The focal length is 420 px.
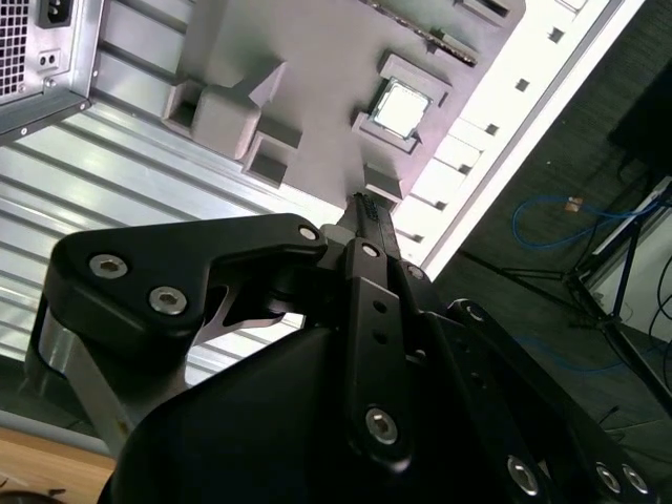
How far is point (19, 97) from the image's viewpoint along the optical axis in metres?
0.280

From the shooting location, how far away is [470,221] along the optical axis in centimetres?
39.7

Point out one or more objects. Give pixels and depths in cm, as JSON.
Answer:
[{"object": "cpu", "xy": [401, 108], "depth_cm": 32.4}]

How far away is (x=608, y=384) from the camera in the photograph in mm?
1727

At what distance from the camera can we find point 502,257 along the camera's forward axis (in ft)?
4.644

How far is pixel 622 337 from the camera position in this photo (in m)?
1.072

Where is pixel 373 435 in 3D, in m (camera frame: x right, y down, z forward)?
(0.006, 0.029, 0.065)

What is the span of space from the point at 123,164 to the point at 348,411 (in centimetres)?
38.2

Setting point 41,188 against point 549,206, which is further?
point 549,206

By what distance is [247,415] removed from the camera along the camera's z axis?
0.065 m

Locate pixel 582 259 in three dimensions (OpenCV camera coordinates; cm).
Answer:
(83.2, 3.8, 138.8)

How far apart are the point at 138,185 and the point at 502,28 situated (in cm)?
33.5

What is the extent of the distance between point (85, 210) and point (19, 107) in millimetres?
142

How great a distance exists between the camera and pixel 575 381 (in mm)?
1720

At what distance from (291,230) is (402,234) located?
11.97 inches

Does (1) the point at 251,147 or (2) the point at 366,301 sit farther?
(1) the point at 251,147

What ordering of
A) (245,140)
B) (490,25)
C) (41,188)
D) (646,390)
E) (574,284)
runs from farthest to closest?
(646,390) → (574,284) → (41,188) → (490,25) → (245,140)

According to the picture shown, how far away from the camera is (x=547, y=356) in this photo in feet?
5.400
